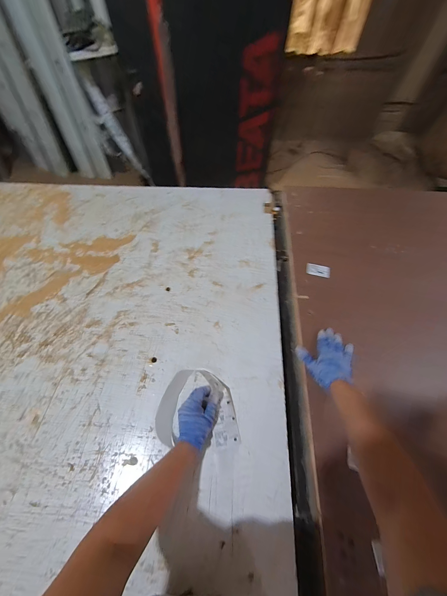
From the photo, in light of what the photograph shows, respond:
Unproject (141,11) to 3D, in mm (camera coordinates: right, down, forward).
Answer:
(-372, -1294, 1095)

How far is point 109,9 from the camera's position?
108.5 cm

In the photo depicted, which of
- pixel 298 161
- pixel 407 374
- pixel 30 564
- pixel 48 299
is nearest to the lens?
pixel 30 564

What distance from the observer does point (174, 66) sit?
1.259 meters

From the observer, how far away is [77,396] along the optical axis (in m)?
0.587

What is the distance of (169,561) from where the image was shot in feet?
1.482

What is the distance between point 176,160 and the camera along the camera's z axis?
152.7cm

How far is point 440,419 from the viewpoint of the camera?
513 mm

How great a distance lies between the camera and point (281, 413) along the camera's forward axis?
0.569 meters

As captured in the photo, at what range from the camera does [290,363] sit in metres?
0.617

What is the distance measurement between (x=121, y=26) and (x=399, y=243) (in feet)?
5.040

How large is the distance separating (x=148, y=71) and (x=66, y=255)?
1.098 meters

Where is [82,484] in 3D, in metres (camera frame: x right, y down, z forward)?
(-0.295, 0.390, 0.506)

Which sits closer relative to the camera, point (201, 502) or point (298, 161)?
point (201, 502)

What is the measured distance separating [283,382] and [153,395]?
322mm

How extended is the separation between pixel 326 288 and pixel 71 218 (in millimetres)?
972

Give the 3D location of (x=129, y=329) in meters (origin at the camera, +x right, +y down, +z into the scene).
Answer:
(-0.262, 0.088, 0.676)

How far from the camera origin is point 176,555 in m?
0.455

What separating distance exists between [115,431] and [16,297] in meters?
0.522

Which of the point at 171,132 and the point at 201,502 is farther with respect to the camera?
the point at 171,132

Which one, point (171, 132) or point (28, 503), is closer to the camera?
point (28, 503)

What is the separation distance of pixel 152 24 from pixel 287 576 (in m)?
1.937

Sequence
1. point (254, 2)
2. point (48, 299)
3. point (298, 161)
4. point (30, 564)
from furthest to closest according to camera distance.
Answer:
1. point (298, 161)
2. point (254, 2)
3. point (48, 299)
4. point (30, 564)
